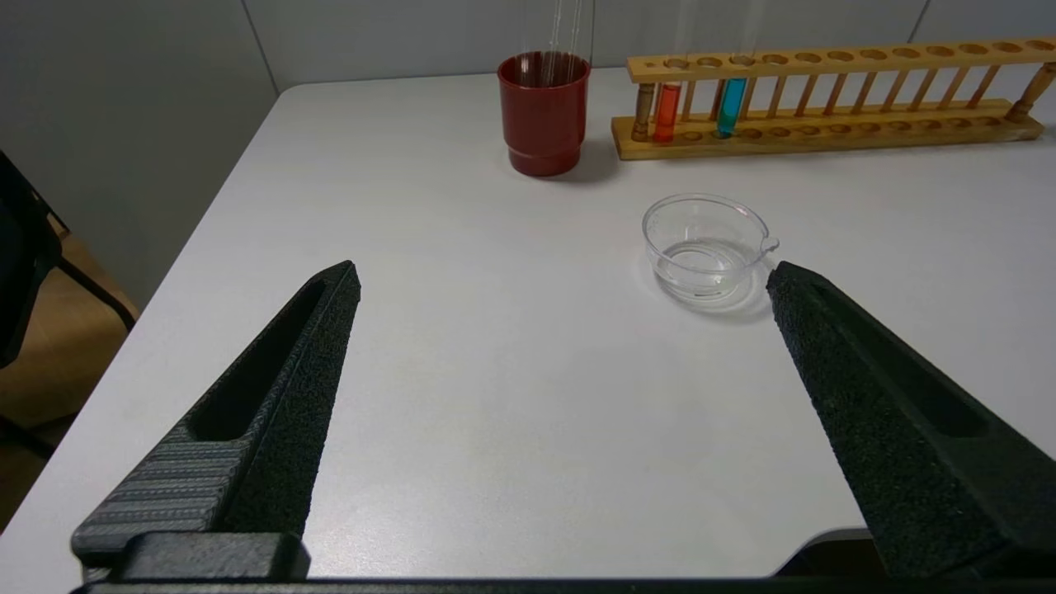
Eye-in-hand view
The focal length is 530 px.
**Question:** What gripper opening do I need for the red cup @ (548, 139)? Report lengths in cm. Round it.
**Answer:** 7 centimeters.

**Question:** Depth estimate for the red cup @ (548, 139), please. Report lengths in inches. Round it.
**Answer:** 19 inches.

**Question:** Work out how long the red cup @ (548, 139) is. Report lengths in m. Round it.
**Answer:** 0.11 meters.

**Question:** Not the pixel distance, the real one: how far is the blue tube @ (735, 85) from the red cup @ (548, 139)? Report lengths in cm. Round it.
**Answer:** 18 centimeters.

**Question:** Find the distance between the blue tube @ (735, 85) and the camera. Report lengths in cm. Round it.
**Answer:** 48 centimeters.

